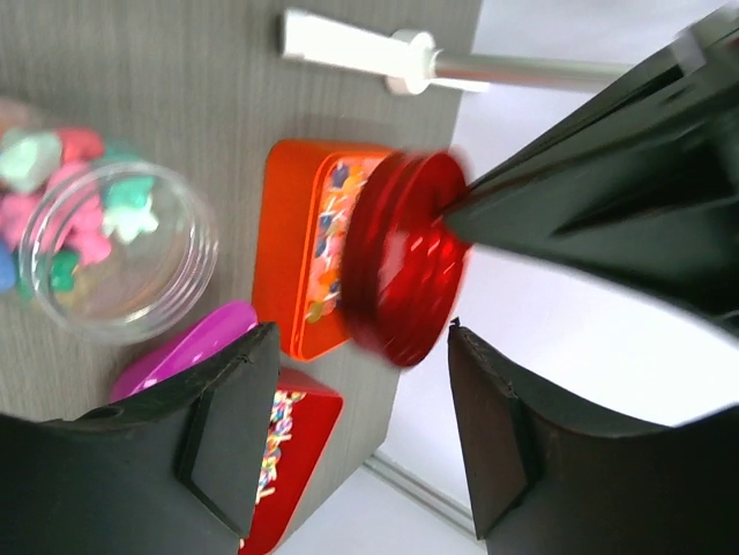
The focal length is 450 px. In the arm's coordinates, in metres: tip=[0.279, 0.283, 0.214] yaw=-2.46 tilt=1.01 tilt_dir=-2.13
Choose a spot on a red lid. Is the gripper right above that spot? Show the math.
Red lid: at (404, 263)
Going straight down, the gripper lands at: (362, 331)
Offset right in the image ≈ 0.007 m
Offset up in the image ≈ 0.026 m
Image right, in the arm's axes = (cos(yaw), sin(yaw)) = (cos(-2.46), sin(-2.46)) = (-0.777, -0.630)
Image up, in the arm's axes = (-sin(yaw), cos(yaw)) = (0.630, -0.777)
Move = offset right · image right + offset up · image up = 0.007 · (-0.777, -0.630) + 0.026 · (0.630, -0.777) = (0.011, -0.025) m
New position = tip + move = (0.279, 0.283) + (0.011, -0.025) = (0.290, 0.258) m
Length of the move = √(0.011² + (-0.025)²) = 0.027 m
Lined up (within 0.02 m)? 0.027 ≥ 0.02, so no
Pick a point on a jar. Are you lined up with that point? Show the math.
Jar: at (109, 237)
Going straight down, the gripper lands at: (362, 331)
Offset right in the image ≈ -0.015 m
Offset up in the image ≈ 0.004 m
Image right, in the arm's axes = (cos(yaw), sin(yaw)) = (cos(-2.46), sin(-2.46)) = (-0.777, -0.630)
Image up, in the arm's axes = (-sin(yaw), cos(yaw)) = (0.630, -0.777)
Move = offset right · image right + offset up · image up = -0.015 · (-0.777, -0.630) + 0.004 · (0.630, -0.777) = (0.014, 0.006) m
New position = tip + move = (0.279, 0.283) + (0.014, 0.006) = (0.293, 0.289) m
Length of the move = √(0.014² + 0.006²) = 0.015 m
Lined up (within 0.02 m)? 0.015 < 0.02, so yes
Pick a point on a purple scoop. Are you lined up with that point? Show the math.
Purple scoop: at (232, 318)
Going straight down, the gripper lands at: (362, 331)
Offset right in the image ≈ 0.059 m, ignoring height (the point only appears left of the landing spot because of the viewpoint)
Offset up in the image ≈ -0.105 m, ignoring height (the point only appears above the landing spot because of the viewpoint)
Image right, in the arm's axes = (cos(yaw), sin(yaw)) = (cos(-2.46), sin(-2.46)) = (-0.777, -0.630)
Image up, in the arm's axes = (-sin(yaw), cos(yaw)) = (0.630, -0.777)
Move = offset right · image right + offset up · image up = 0.059 · (-0.777, -0.630) + (-0.105) · (0.630, -0.777) = (-0.112, 0.044) m
New position = tip + move = (0.279, 0.283) + (-0.112, 0.044) = (0.167, 0.327) m
Length of the move = √((-0.112)² + 0.044²) = 0.120 m
Lined up (within 0.02 m)? 0.120 ≥ 0.02, so no
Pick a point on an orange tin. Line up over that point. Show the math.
Orange tin: at (314, 178)
Going straight down, the gripper lands at: (362, 331)
Offset right in the image ≈ 0.148 m, ignoring height (the point only appears left of the landing spot because of the viewpoint)
Offset up in the image ≈ -0.029 m, ignoring height (the point only appears above the landing spot because of the viewpoint)
Image right, in the arm's axes = (cos(yaw), sin(yaw)) = (cos(-2.46), sin(-2.46)) = (-0.777, -0.630)
Image up, in the arm's axes = (-sin(yaw), cos(yaw)) = (0.630, -0.777)
Move = offset right · image right + offset up · image up = 0.148 · (-0.777, -0.630) + (-0.029) · (0.630, -0.777) = (-0.133, -0.071) m
New position = tip + move = (0.279, 0.283) + (-0.133, -0.071) = (0.146, 0.212) m
Length of the move = √((-0.133)² + (-0.071)²) = 0.151 m
Lined up before moving (within 0.02 m)? 0.151 ≥ 0.02, so no
